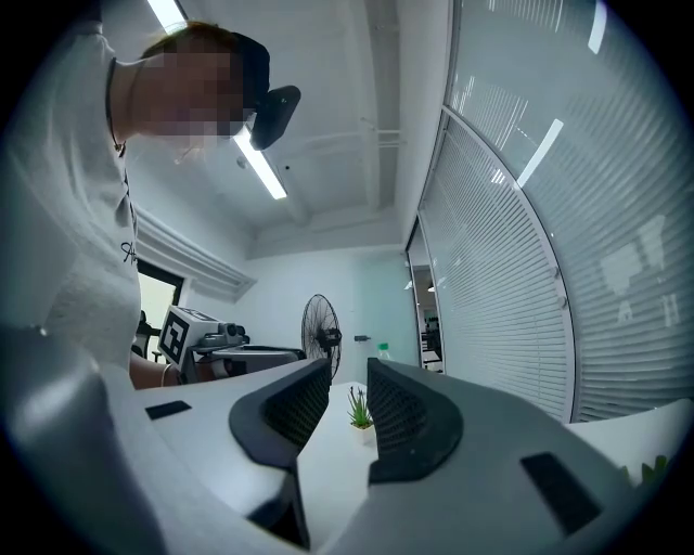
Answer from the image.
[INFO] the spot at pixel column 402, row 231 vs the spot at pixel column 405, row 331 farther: the spot at pixel column 402, row 231
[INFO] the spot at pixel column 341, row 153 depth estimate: 6.9 feet
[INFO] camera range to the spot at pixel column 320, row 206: 10.1 feet
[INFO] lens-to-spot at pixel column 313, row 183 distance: 8.4 feet
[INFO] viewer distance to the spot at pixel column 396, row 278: 8.1 feet
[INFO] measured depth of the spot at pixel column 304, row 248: 9.6 feet
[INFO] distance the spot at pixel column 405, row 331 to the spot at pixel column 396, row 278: 2.6 feet
